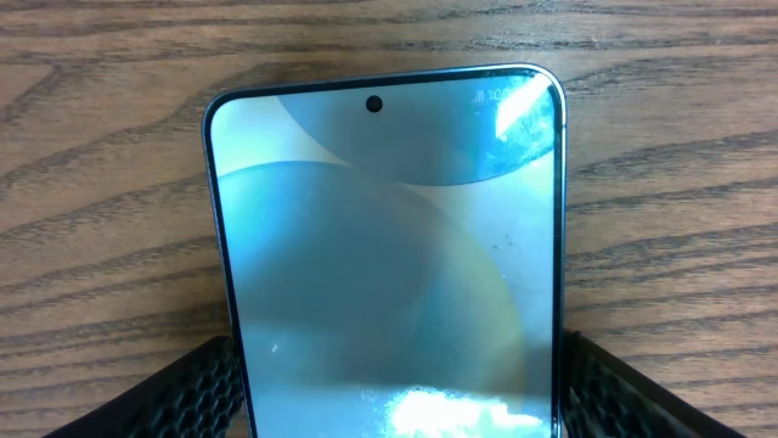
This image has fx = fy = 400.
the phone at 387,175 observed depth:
8.1 centimetres
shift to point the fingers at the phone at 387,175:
right by 0.0 centimetres and up by 4.5 centimetres
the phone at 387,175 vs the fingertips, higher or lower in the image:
higher
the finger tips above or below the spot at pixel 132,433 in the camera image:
above
